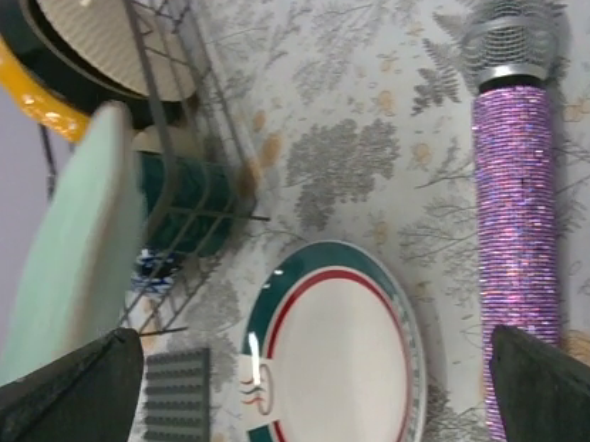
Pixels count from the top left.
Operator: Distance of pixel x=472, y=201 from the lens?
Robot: 37.5 centimetres
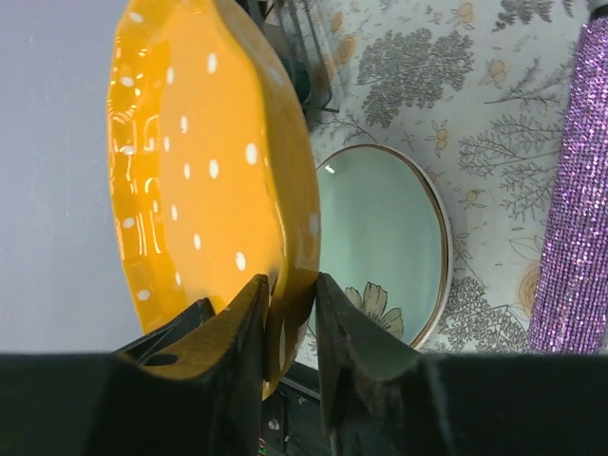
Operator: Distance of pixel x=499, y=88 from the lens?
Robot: 29.8 centimetres
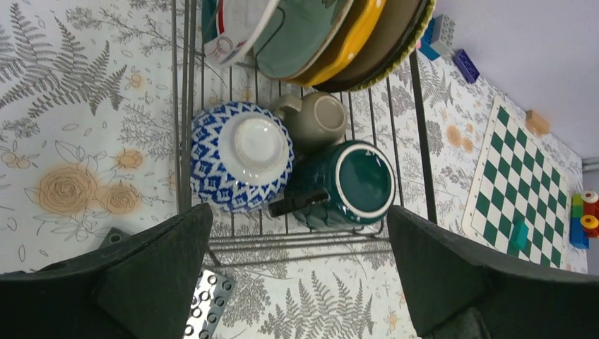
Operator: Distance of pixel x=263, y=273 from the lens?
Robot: 33.2 centimetres
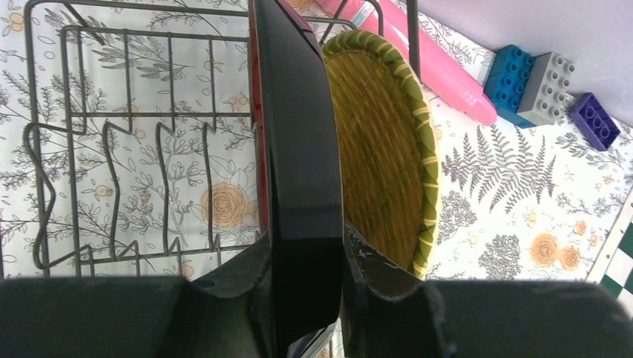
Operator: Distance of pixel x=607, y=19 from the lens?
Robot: 25.9 centimetres
